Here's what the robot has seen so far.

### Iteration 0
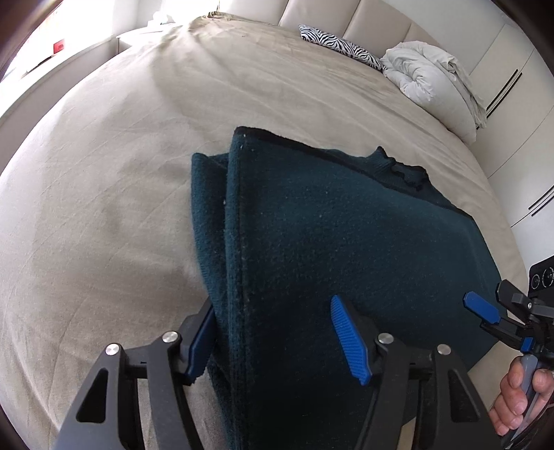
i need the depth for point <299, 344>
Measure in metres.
0.094 meters.
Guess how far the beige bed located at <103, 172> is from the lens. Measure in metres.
0.124 meters.
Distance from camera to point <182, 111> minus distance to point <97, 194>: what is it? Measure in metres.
0.072 meters.
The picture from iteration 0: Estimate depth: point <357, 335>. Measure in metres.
0.073 meters.
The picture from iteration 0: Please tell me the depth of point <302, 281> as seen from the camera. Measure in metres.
0.112 meters.

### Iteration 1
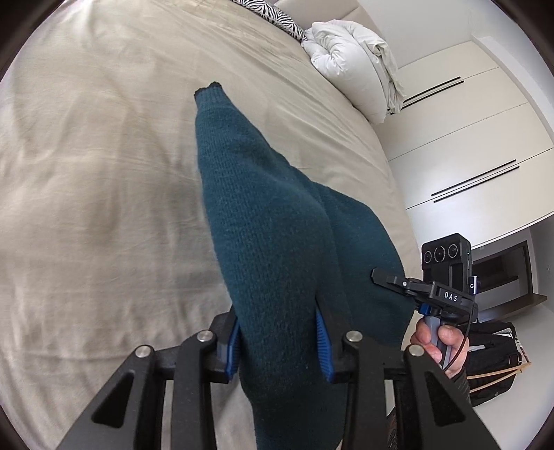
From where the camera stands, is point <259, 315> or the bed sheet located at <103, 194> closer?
Point <259, 315>.
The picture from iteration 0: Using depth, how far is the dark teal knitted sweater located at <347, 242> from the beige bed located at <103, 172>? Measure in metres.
0.190 meters.
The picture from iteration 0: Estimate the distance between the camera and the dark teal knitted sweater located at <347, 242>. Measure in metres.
0.135 meters.
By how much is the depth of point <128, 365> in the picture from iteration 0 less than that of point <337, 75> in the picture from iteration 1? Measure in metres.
0.773 meters.
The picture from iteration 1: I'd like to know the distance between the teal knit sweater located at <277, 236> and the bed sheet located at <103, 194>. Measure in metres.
0.142 meters.
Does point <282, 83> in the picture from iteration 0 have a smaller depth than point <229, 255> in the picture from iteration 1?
No.
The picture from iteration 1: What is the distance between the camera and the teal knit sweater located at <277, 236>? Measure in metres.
0.117 meters.
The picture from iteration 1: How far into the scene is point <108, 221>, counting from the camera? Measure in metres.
0.124 meters.
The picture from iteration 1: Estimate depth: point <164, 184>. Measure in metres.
0.175 meters.
